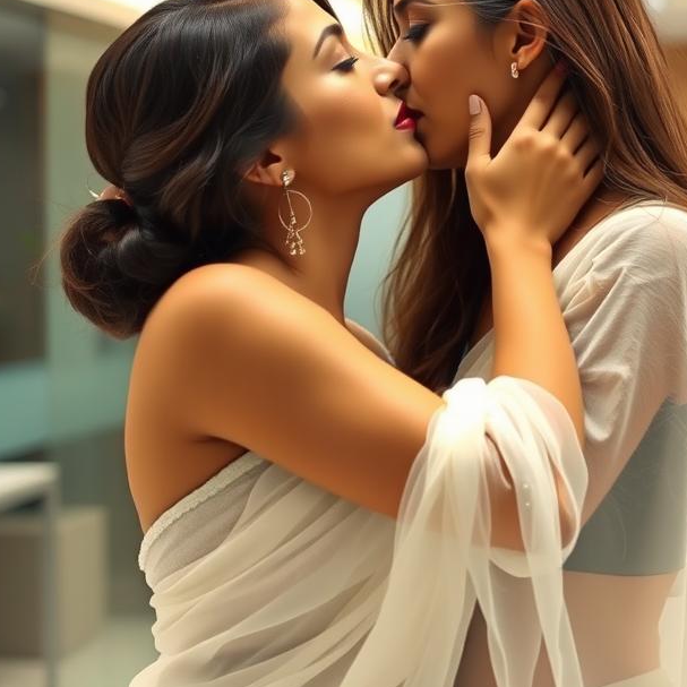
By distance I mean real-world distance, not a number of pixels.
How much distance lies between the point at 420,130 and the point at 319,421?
440 mm

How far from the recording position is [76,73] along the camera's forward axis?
5020 mm

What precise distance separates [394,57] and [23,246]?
11.7 feet

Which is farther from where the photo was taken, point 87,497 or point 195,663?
point 87,497

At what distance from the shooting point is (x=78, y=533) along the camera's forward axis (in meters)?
5.18

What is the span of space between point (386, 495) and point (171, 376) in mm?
247

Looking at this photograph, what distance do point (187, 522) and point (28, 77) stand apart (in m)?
3.66

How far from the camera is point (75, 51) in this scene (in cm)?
501

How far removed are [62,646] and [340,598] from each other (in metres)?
4.00

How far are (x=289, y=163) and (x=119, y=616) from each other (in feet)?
13.5

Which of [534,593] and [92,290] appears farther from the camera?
[92,290]

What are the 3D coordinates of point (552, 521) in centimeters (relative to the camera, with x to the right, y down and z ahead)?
(18, 16, 122)

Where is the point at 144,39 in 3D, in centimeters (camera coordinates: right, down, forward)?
(-21, -31, 145)

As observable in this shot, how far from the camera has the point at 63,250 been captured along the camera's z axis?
1.51 metres

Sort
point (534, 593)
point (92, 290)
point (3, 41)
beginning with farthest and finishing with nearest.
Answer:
point (3, 41) > point (92, 290) > point (534, 593)

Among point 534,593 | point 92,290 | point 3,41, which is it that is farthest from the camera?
point 3,41

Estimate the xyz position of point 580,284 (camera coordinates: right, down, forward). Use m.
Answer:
(0.23, -0.06, 1.35)

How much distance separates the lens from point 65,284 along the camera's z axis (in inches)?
59.9

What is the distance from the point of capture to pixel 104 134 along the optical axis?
1.50 m

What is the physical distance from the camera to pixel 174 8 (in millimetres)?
1471

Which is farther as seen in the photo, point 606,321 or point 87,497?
point 87,497

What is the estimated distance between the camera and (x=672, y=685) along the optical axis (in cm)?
139

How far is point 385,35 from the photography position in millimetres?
1769
